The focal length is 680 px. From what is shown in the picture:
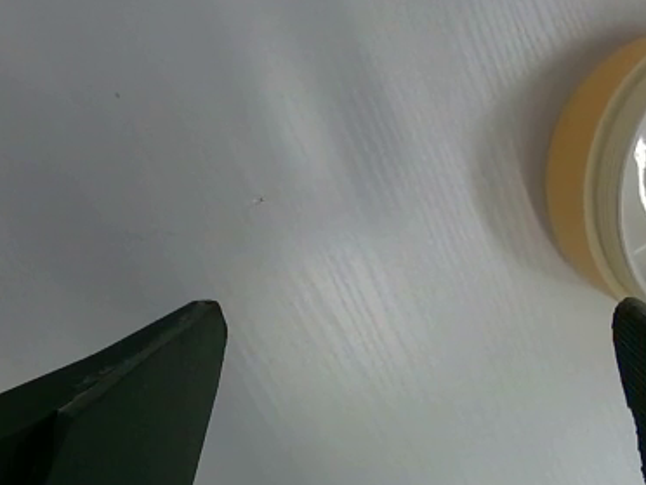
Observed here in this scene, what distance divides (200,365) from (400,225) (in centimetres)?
13.6

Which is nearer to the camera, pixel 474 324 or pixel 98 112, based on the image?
pixel 98 112

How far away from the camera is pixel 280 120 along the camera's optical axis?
9.64 inches

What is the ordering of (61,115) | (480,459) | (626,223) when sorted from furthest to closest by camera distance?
(480,459), (61,115), (626,223)

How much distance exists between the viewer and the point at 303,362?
10.50 inches

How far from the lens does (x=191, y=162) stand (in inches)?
9.60

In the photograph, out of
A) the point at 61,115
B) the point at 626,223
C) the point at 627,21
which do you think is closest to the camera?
the point at 626,223

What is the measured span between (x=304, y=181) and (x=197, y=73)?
0.052 meters

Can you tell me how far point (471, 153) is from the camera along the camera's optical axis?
0.257 m

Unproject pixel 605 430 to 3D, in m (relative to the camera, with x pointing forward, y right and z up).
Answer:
(0.296, 0.128, -0.086)

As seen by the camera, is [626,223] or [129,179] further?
[129,179]

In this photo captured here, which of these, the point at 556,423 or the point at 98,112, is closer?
the point at 98,112

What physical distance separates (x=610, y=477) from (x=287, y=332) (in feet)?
0.555

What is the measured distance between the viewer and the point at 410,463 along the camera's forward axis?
284 millimetres

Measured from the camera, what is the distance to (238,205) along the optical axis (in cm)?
24.9

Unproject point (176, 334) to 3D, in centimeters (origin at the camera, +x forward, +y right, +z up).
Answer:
(12.6, -2.6, -1.7)

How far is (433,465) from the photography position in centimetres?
28.6

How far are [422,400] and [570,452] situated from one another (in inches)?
3.07

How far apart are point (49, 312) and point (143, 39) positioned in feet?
0.326

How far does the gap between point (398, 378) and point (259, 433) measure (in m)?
0.058

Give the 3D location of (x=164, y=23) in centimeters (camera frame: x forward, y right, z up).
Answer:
(23.2, -5.2, 7.3)

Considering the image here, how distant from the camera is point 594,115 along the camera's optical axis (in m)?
0.226

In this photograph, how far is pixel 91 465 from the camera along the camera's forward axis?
0.318ft
